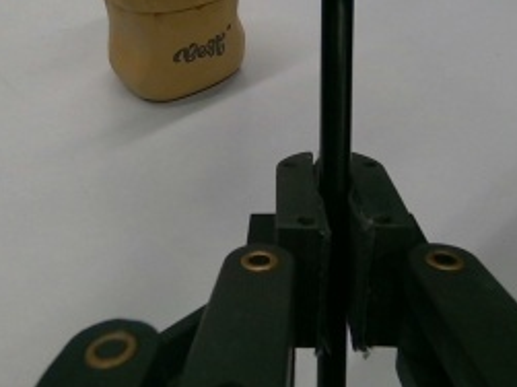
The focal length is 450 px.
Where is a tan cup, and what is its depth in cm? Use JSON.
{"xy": [176, 46], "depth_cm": 24.7}
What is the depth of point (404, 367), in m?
0.08
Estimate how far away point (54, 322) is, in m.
0.18
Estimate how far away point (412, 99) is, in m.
0.28
